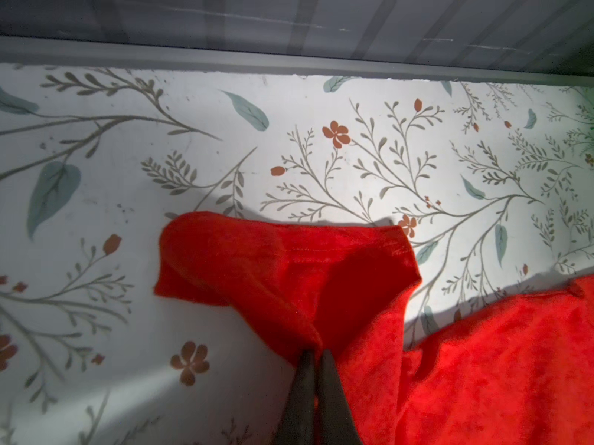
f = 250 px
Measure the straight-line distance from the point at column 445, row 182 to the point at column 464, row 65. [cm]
14.8 centimeters

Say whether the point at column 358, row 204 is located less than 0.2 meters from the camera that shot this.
yes

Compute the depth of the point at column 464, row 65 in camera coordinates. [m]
0.245 meters

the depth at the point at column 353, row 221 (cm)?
15.8 centimeters

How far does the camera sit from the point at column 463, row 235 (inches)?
7.1 inches

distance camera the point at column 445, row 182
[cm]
18.5 centimeters

